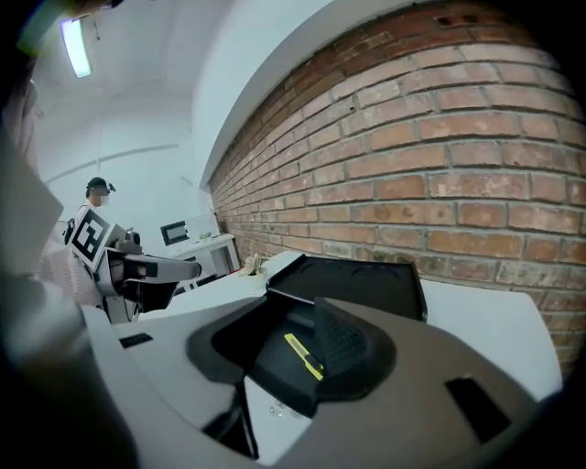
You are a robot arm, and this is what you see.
Q: Distance of the surface at (420, 245) from the lens?
A: 49.7 centimeters
B: 24.4 centimeters
A: B
Q: Which of these is closer to the viewer: the surface at (338, 281) or the surface at (340, 122)?
A: the surface at (340, 122)
B: the surface at (338, 281)
A: B
Q: Estimate the true distance between the surface at (330, 157) and the surface at (264, 159).
A: 37.0 centimeters
B: 17.1 centimeters
A: A
Q: is the surface at (263, 175) closer than 29 centimeters to the camera
A: Yes
B: No
A: B
Q: The surface at (352, 207) and the surface at (264, 159): which is further from the camera?
A: the surface at (352, 207)
B: the surface at (264, 159)
A: B
Q: Checking: how far is the surface at (352, 207) from the surface at (420, 245)?
A: 19.4 centimeters
B: 6.9 centimeters
C: 32.4 centimeters
D: 11.6 centimeters
A: A
